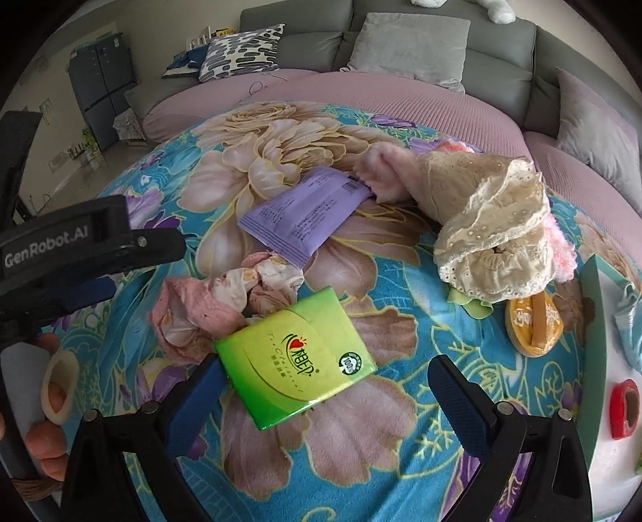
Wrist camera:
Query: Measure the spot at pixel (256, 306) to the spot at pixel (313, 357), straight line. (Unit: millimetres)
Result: 50 mm
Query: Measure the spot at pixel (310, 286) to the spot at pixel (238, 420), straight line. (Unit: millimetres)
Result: 92 mm
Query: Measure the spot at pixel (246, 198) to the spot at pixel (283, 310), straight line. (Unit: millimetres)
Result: 146 mm
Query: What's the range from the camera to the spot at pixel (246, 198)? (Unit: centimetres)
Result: 21.0 cm
